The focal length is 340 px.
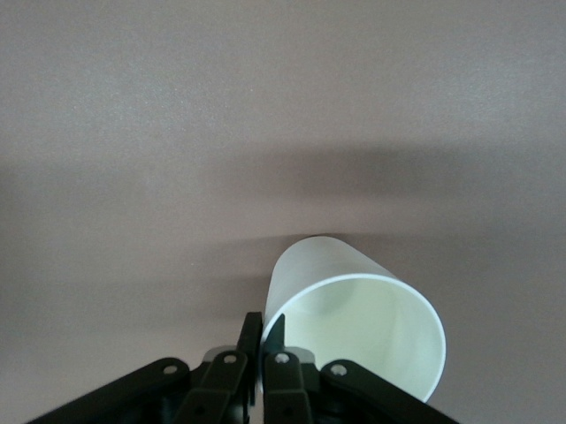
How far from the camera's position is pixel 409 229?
21.5 cm

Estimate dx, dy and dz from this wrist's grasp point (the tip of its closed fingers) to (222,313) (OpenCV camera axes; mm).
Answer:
(-31, 2, 61)

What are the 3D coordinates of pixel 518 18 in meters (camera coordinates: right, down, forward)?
(0.130, -0.111, 0.191)

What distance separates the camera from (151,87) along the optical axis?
0.195m

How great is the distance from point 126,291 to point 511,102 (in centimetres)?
26.4

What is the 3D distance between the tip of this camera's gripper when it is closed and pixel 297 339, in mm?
45

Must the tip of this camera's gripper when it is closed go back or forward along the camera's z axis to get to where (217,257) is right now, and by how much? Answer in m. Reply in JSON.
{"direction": "forward", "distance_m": 0.053}

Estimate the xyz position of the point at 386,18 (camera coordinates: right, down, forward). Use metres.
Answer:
(0.056, -0.110, 0.189)

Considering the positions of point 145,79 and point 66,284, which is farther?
point 66,284

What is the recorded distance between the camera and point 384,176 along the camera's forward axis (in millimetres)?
208

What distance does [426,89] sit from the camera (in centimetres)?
19.8

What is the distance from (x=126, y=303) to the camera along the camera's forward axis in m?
0.223

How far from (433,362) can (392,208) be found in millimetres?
98

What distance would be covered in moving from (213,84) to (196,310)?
0.464 ft

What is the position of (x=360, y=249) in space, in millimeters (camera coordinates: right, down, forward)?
(47, 21, 217)

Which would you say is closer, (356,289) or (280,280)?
(280,280)

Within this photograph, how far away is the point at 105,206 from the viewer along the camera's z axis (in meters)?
0.209

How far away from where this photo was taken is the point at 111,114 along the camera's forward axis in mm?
198

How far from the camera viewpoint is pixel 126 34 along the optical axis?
0.189 m

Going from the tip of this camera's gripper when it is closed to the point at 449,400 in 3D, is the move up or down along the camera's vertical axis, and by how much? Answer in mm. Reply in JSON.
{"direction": "down", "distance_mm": 70}

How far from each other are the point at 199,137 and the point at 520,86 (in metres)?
0.190

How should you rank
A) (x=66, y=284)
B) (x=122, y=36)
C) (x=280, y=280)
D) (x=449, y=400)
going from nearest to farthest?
(x=280, y=280) → (x=122, y=36) → (x=66, y=284) → (x=449, y=400)

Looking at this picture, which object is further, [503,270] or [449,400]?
[449,400]

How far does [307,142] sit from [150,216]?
4.17 inches

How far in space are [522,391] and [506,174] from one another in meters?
0.157

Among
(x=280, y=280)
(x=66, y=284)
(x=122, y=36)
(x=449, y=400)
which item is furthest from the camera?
(x=449, y=400)

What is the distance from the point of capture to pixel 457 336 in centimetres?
23.2
